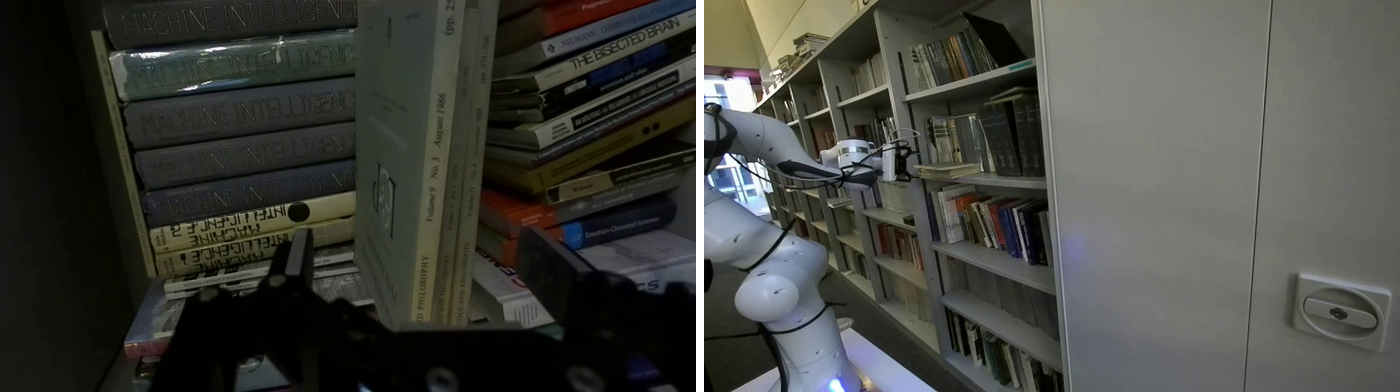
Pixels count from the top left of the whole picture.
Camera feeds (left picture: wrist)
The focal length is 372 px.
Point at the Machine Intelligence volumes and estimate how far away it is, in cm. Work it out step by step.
Location: (242, 150)
Edge pixels: (244, 137), (249, 174)
Size in the image = √((249 - 244)² + (174 - 137)²) = 37 px
Actual size ≈ 3.7 cm
Distance from the camera = focal length · actual size / size in the image = 372 · 3.7 / 37 = 37.2 cm
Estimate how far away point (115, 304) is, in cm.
51.0
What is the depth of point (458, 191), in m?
0.228
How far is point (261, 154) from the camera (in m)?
0.370
